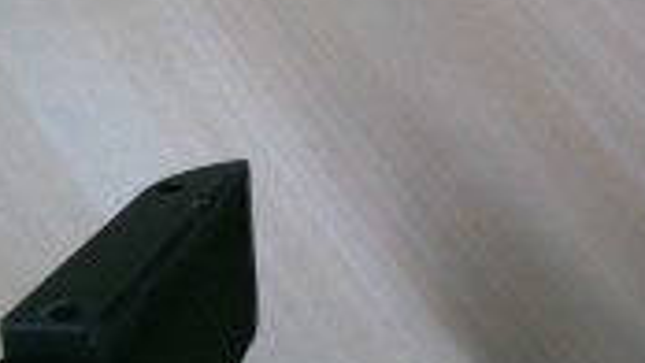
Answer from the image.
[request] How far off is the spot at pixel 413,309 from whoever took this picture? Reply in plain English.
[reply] 0.140m or so.
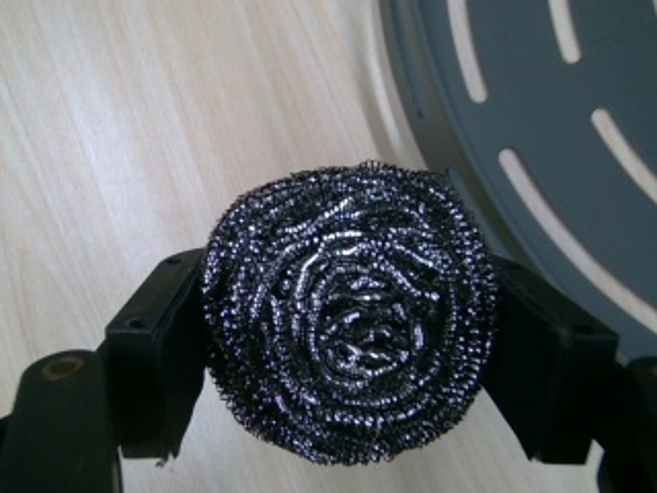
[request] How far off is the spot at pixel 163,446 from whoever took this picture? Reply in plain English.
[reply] 0.066m or so.
